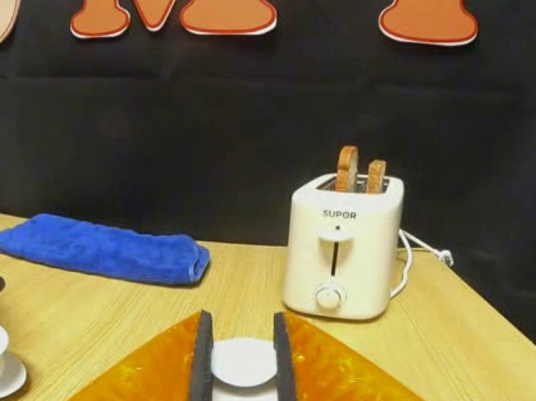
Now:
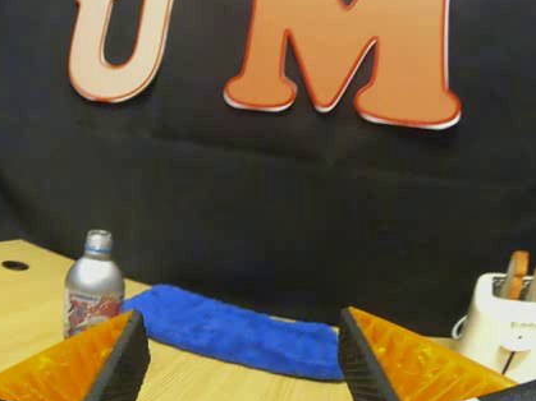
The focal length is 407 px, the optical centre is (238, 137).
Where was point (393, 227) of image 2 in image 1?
[230, 134]
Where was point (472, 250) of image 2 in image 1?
[312, 153]
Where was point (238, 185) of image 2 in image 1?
[89, 111]
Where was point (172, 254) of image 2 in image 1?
[44, 186]
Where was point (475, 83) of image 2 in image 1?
out of view
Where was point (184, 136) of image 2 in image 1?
[44, 72]
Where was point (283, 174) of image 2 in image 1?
[125, 95]
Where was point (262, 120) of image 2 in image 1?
[105, 47]
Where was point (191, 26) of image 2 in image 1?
out of view
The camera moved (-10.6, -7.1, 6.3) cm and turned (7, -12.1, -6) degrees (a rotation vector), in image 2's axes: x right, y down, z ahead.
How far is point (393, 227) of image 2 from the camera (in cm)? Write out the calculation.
Same point in image 1: (230, 134)
Lens distortion: too large to triangulate
Estimated depth ~ 53.1 cm
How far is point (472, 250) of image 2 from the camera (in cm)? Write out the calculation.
Same point in image 1: (312, 153)
Lens distortion: too large to triangulate
Estimated depth ~ 48.0 cm
